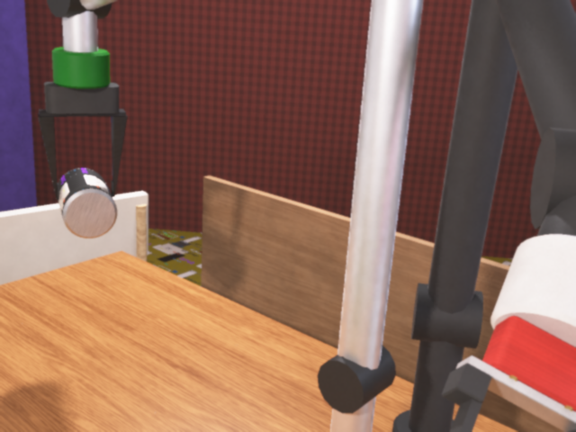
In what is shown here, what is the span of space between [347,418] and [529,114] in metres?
3.214

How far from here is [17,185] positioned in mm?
3306

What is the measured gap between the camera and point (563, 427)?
0.370 metres

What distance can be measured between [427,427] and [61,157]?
3.390 metres

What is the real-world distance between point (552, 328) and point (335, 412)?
14.07 inches

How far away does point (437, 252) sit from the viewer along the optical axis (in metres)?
0.743

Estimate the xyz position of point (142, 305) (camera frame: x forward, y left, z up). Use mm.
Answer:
(1206, 272, -167)

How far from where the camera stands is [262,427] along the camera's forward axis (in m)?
0.880

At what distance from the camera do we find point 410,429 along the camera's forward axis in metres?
0.838

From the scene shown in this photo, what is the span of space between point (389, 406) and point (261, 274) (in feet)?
2.149

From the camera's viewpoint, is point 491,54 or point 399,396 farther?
point 399,396

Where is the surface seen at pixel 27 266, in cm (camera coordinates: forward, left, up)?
(148.4, 59.9, -11.7)

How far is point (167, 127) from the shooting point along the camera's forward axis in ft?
12.107

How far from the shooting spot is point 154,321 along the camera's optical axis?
3.769 ft

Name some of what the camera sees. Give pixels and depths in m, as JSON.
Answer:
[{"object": "can", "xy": [86, 203], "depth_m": 0.892}]

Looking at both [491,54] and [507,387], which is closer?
[507,387]

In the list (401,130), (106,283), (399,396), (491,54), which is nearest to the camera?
(401,130)

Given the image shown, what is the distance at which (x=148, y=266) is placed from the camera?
1.381 metres
